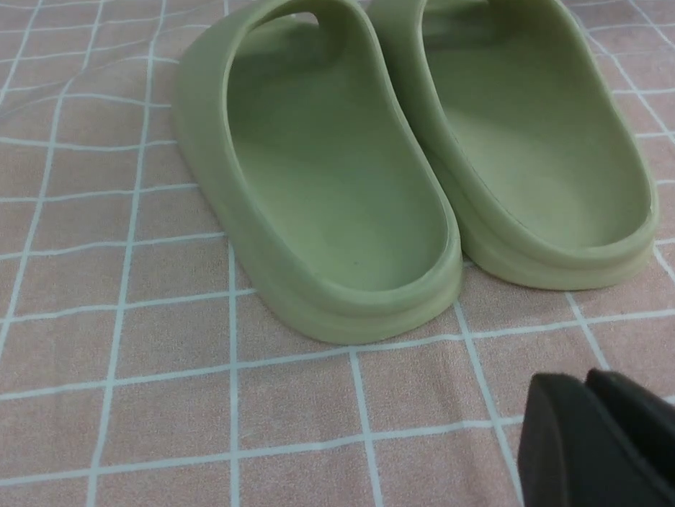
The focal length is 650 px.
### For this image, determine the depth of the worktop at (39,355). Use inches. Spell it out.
ten inches

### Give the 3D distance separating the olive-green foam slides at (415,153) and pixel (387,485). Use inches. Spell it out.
six inches

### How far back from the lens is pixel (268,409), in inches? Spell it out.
ten inches

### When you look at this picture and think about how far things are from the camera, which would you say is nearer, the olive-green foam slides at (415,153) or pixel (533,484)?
pixel (533,484)

